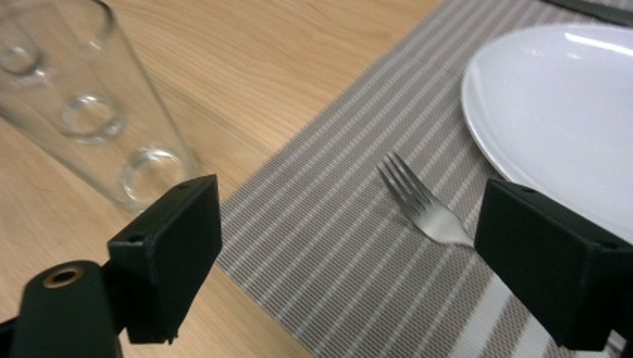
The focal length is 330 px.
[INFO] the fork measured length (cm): 6.6
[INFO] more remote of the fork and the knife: knife
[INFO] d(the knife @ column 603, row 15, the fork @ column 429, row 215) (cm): 27.4
